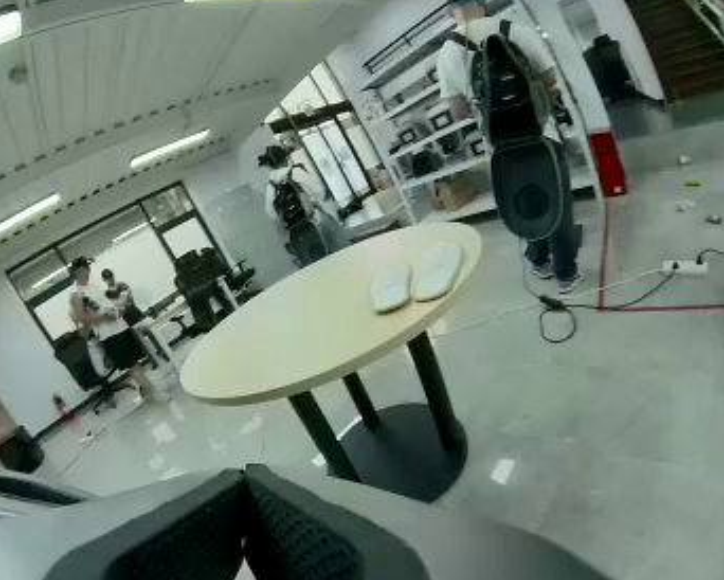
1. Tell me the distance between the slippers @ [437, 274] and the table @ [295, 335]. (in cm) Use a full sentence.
The segment joining the slippers @ [437, 274] and the table @ [295, 335] has a length of 36.2 centimetres.
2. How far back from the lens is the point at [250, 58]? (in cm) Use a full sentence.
The point at [250, 58] has a depth from the camera of 338.3 centimetres.
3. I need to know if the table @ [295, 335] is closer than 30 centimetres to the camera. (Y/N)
N
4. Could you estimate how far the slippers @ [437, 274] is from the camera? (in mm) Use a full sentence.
In camera coordinates, the slippers @ [437, 274] has a depth of 718 millimetres.
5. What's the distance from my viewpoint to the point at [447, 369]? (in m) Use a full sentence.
The distance from the camera to the point at [447, 369] is 1.696 metres.
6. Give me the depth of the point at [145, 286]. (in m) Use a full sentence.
The point at [145, 286] is at a depth of 4.609 metres.
